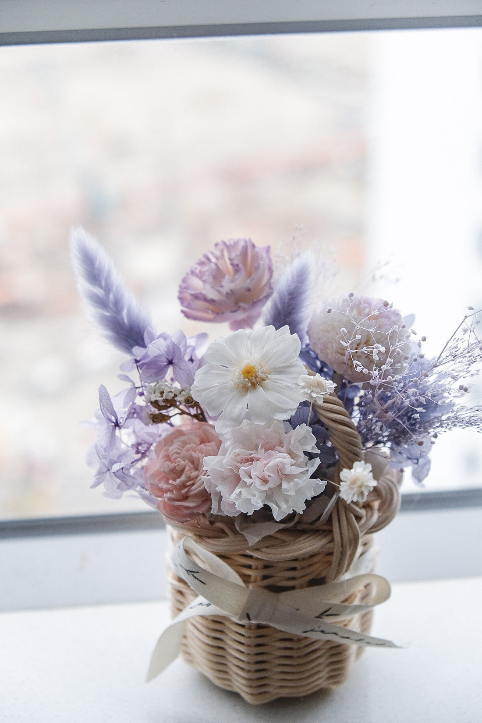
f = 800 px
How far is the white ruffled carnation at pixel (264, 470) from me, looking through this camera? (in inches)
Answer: 12.7 in
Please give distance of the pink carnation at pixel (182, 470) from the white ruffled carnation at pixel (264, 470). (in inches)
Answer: 1.5 in
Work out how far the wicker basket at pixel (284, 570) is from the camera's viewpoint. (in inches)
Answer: 14.0 in
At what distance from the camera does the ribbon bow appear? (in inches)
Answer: 13.9 in
